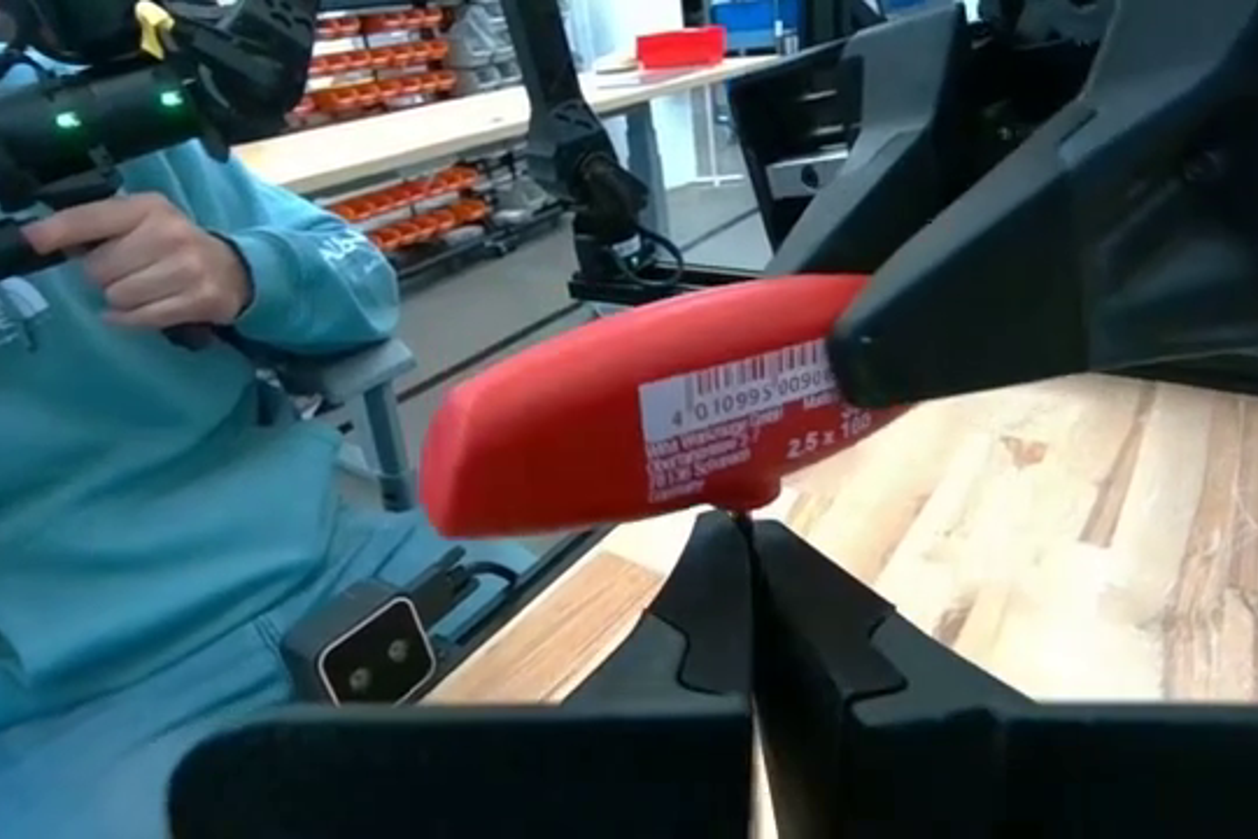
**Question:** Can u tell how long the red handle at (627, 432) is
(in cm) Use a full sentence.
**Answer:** In real life, the red handle at (627, 432) is about 4.9 centimetres long.

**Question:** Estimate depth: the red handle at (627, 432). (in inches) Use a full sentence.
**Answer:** The z-distance from the camera to the red handle at (627, 432) is 3.3 inches.

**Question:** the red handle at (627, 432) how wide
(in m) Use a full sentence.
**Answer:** To fit around the red handle at (627, 432), the fingers should spread 0.024 metres.

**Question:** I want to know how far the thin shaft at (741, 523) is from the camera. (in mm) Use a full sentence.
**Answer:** The thin shaft at (741, 523) lies at roughly 100 millimetres from the camera.

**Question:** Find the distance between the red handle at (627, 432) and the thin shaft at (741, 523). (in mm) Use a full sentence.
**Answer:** In the real scene, the red handle at (627, 432) and the thin shaft at (741, 523) are separated by 24 millimetres, point to point.

